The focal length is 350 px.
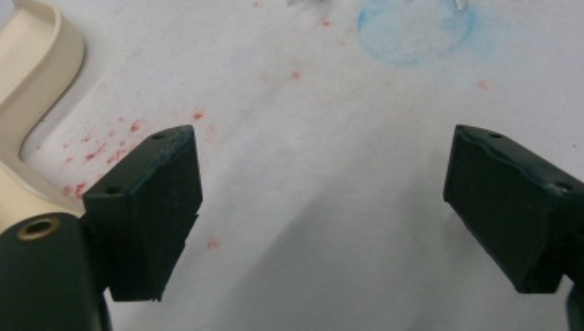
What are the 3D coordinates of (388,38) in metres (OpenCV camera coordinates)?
(0.040, -0.052, 0.143)

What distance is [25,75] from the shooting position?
0.561 feet

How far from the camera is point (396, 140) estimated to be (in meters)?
0.12

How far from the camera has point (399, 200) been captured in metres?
0.11

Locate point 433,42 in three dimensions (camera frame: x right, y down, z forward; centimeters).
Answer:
(5.5, -4.8, 13.5)

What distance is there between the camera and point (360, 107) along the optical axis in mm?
133

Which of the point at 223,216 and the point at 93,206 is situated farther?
the point at 223,216

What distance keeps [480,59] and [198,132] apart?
115mm

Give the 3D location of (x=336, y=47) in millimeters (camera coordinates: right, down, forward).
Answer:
(19, -50, 149)

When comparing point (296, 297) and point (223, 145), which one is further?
point (223, 145)

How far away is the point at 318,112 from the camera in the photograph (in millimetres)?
138

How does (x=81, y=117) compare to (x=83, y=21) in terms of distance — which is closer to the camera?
(x=81, y=117)

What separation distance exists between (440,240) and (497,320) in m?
0.03

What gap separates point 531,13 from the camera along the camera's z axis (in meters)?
0.13

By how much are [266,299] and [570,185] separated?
88mm

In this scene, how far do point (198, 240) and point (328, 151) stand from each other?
5.8 cm

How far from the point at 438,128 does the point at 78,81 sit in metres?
0.18

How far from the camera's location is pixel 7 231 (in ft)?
0.24

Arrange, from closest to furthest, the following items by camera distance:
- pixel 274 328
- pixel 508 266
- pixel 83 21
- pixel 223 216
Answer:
pixel 508 266 → pixel 274 328 → pixel 223 216 → pixel 83 21

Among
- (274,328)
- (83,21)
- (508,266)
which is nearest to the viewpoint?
(508,266)

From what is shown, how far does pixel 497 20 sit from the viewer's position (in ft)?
0.43

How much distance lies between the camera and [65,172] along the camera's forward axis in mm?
166

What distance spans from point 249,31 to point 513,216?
0.14 meters
